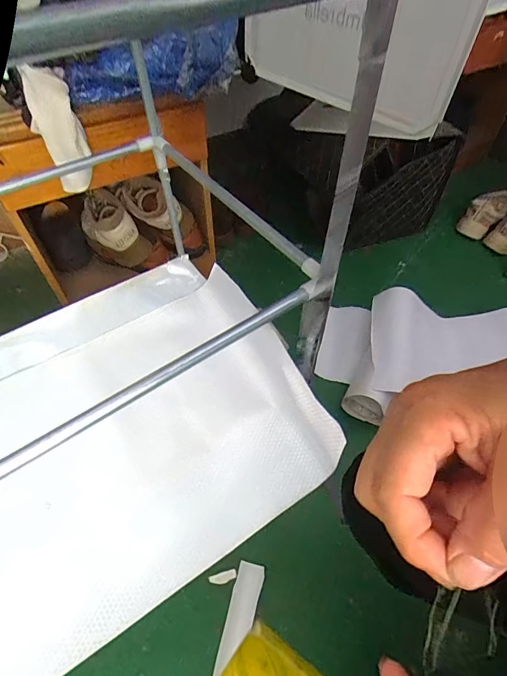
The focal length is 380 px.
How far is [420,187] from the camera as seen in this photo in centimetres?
105.7

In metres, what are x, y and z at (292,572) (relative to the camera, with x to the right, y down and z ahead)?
(0.066, 0.392, 0.629)

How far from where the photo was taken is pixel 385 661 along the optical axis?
0.559 ft

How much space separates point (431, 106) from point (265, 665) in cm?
56.6

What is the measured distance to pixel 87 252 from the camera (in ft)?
3.17

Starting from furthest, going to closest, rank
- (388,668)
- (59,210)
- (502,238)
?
(502,238)
(59,210)
(388,668)

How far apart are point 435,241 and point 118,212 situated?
97.7 cm

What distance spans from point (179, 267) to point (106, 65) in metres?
0.28

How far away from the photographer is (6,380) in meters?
0.43

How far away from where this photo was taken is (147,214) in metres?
0.85

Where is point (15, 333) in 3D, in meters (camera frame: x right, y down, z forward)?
(-0.292, -0.006, 0.462)

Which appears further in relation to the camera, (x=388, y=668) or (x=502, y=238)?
(x=502, y=238)

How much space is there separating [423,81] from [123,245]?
65.3cm

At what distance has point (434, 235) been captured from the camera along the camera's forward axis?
1.22 m

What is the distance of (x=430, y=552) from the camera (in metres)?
0.16

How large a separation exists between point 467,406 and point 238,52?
701 mm

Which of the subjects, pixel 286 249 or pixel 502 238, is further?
pixel 502 238

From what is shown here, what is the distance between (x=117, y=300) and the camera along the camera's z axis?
19.76 inches

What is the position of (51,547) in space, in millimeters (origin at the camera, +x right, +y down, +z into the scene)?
(-212, 220, 394)

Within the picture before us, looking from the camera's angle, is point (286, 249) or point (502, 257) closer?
point (286, 249)

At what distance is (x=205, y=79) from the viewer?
1.924 ft

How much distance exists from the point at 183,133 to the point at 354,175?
2.107 ft

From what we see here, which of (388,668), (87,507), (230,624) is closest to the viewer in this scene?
(388,668)
